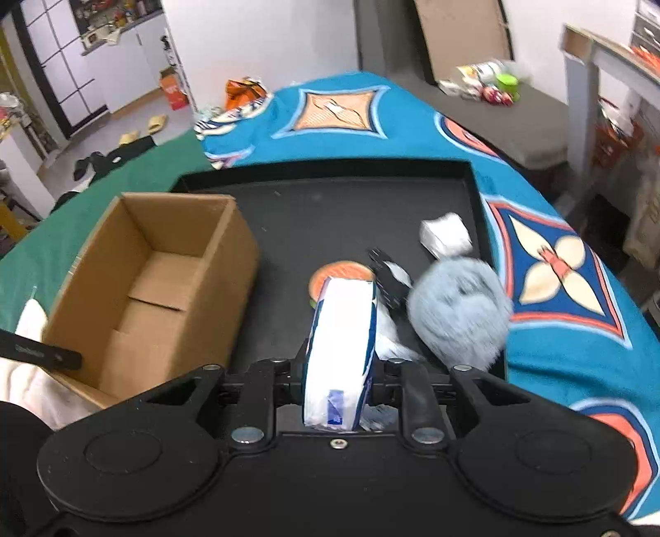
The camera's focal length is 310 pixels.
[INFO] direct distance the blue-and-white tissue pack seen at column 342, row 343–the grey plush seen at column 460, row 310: 6 in
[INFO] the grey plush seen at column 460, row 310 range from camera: 8 in
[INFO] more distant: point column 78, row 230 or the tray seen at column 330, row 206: Point column 78, row 230
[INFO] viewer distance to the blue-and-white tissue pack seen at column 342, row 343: 4 in
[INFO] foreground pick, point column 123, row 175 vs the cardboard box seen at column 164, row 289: The cardboard box seen at column 164, row 289
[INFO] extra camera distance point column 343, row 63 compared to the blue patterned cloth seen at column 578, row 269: 46 in
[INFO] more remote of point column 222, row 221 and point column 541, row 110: Point column 541, row 110
